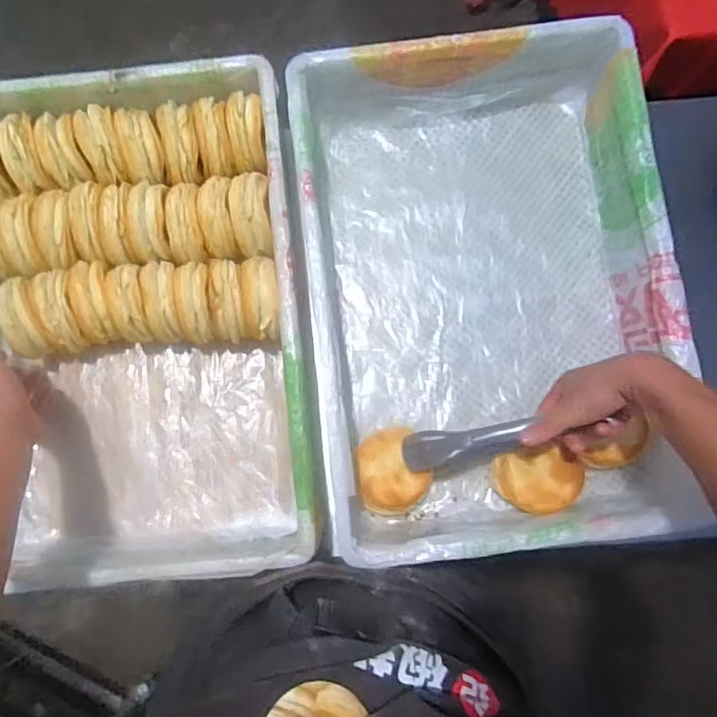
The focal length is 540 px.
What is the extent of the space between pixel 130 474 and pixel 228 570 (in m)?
0.22

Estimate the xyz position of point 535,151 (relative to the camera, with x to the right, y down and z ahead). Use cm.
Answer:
(24.7, -28.9, 77.3)

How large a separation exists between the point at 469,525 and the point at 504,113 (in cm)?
56.5

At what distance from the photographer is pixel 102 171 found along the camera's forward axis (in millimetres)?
675

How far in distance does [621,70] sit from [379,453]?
0.55 m

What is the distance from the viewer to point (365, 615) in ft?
1.50

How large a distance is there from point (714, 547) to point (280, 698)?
0.39m

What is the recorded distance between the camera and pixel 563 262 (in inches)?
29.83

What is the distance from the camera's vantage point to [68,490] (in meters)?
0.71

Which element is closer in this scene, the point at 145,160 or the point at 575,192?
the point at 145,160

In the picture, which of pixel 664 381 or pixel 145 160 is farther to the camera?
pixel 145 160

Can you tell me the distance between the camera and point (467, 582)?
0.58 meters

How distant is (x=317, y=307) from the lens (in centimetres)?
61.9

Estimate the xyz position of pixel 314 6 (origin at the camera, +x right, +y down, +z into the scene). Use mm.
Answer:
(-156, -1232, 1923)

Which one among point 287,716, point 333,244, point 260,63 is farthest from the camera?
point 333,244

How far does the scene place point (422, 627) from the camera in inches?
18.22

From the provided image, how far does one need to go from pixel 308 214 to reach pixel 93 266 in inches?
10.65

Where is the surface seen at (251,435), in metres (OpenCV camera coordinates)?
(-0.142, 0.102, 0.710)

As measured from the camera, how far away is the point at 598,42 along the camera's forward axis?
0.69m

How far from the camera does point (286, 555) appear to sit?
58.9 centimetres

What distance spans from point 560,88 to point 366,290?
38.8 cm

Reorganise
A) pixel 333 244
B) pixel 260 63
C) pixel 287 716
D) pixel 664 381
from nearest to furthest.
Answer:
1. pixel 287 716
2. pixel 664 381
3. pixel 260 63
4. pixel 333 244
